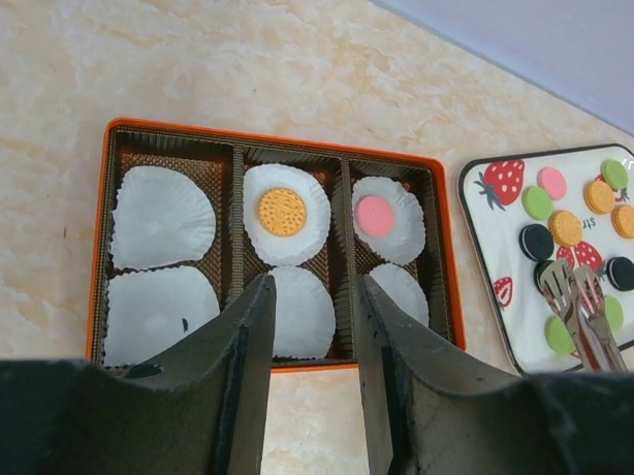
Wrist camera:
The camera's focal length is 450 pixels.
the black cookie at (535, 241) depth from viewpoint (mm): 545
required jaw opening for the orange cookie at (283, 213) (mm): 47
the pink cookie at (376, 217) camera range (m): 0.470
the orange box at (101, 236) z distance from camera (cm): 33.7
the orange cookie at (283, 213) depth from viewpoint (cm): 42.8
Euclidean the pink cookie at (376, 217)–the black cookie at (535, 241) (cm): 22.1
